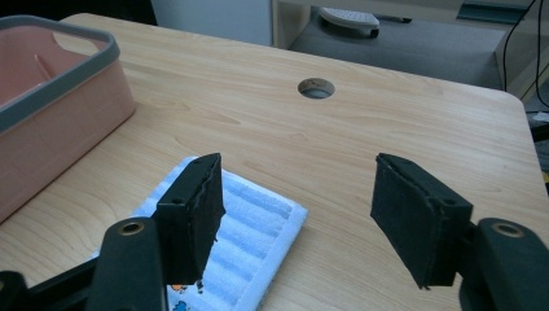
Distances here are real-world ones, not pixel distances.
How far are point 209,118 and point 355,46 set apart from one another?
1.546 m

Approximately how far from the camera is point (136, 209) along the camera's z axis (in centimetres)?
23.4

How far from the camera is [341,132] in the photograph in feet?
1.045

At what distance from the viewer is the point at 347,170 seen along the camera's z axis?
281 millimetres

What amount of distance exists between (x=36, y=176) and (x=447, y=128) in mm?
428

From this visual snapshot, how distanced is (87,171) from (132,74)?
18.7 centimetres

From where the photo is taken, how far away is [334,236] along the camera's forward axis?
0.768ft

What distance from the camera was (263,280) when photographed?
19.1cm

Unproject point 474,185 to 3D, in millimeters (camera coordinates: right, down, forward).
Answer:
(190, 29, 265)

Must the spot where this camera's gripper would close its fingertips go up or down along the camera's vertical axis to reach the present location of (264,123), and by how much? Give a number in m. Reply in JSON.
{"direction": "up", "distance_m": 0.043}

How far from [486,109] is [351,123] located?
17.1cm

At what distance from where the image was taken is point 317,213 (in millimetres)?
250

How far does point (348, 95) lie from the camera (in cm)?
36.7

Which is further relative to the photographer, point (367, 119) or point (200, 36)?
point (200, 36)

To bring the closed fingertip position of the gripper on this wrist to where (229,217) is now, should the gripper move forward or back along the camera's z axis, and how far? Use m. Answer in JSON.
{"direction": "forward", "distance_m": 0.117}

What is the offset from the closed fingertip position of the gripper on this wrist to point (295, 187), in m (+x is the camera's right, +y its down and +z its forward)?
(0.012, 0.024, 0.157)

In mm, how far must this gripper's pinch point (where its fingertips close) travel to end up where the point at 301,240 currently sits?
136

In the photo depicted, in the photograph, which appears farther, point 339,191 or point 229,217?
point 339,191

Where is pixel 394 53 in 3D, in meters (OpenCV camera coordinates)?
(0.679, -0.572, 1.582)

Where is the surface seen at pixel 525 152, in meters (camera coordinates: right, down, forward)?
(0.263, -0.003, 0.292)

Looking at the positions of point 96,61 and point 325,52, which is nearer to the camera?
point 96,61

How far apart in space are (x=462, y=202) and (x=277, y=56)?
0.411m

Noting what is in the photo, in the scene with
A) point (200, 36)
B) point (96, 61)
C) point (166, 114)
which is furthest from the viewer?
point (200, 36)

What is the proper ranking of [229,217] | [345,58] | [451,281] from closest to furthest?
1. [451,281]
2. [229,217]
3. [345,58]

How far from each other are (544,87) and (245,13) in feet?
4.614

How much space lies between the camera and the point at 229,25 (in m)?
1.490

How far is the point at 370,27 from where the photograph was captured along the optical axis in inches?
66.06
